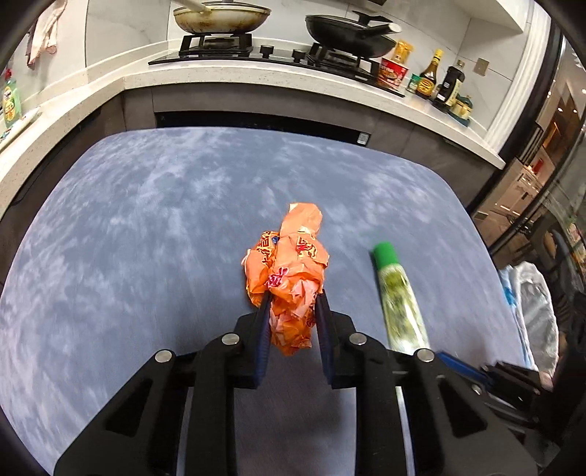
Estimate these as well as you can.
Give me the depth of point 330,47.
Roughly 0.535 metres
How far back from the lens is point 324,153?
Roughly 0.308 metres
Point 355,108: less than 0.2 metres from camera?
Nope
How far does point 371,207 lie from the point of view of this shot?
Roughly 0.251 metres
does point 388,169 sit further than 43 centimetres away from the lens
Nope
